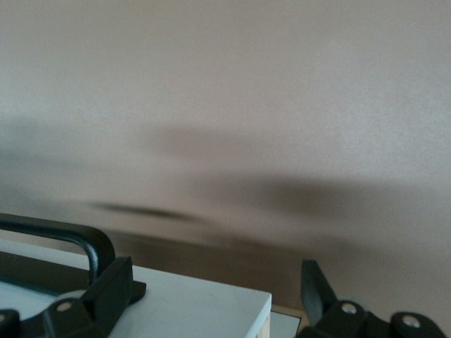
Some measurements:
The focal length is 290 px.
The handle @ (67, 235) has a depth from the camera of 166 mm.
The vertical component of the handle @ (67, 235)'s offset from the gripper axis, in the wrist image, is 16 mm up.
Measured against the claw, the handle @ (67, 235) lies left.
